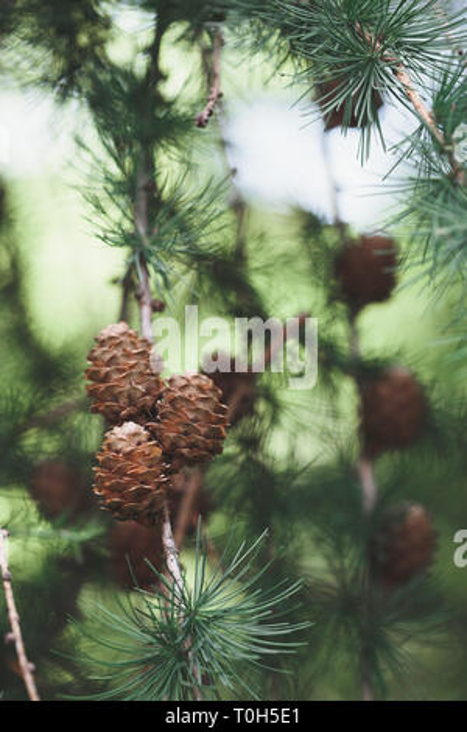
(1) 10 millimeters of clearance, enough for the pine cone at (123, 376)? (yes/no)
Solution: No.
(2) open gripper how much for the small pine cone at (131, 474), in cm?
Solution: 2.1 centimeters.
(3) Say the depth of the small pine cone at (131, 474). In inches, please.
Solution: 11.7 inches.
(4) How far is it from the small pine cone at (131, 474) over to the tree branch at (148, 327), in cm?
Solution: 6.0 centimeters.
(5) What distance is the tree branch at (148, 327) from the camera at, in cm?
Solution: 33.9 centimeters.
